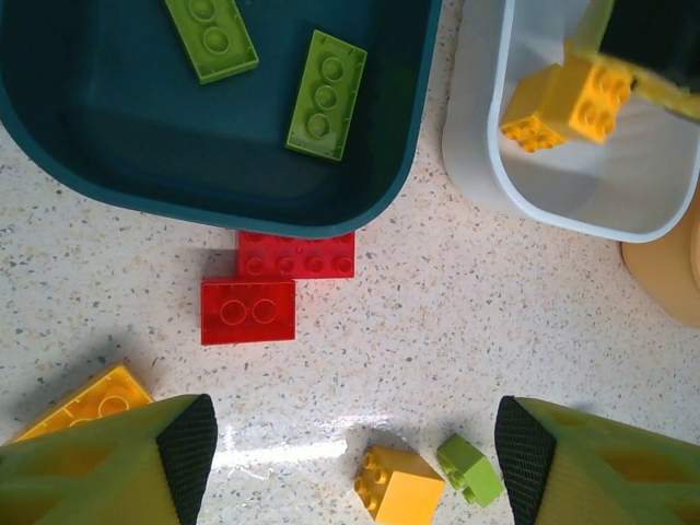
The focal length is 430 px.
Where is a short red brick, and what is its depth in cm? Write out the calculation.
Pixel: (248, 312)
Endpoints: (201, 312), (294, 312)
Apparent size = 294 − 201 = 93 px
True size ≈ 4.7 cm
Depth = focal length × true size / apparent size = 430 × 4.7 / 93 = 21.7 cm
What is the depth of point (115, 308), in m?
0.22
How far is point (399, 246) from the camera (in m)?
0.27
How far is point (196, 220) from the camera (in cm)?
16.6
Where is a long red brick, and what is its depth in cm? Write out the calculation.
Pixel: (296, 255)
Endpoints: (236, 255), (354, 255)
Apparent size = 354 − 236 = 118 px
True size ≈ 6.4 cm
Depth = focal length × true size / apparent size = 430 × 6.4 / 118 = 23.3 cm
